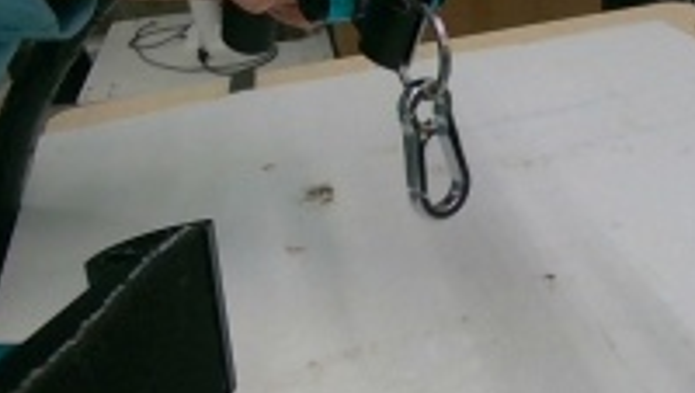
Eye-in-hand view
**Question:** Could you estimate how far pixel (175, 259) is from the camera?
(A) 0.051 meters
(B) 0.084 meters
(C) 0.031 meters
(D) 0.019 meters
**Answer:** B

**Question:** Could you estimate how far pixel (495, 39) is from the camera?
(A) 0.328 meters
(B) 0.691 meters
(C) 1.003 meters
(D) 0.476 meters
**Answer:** B

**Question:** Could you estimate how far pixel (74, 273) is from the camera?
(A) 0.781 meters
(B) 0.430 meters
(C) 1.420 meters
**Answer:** B

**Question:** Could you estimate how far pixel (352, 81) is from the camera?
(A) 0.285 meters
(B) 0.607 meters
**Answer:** B

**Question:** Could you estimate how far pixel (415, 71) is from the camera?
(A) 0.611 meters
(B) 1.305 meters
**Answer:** A

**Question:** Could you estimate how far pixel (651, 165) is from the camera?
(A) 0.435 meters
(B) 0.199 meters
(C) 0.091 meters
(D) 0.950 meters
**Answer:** A

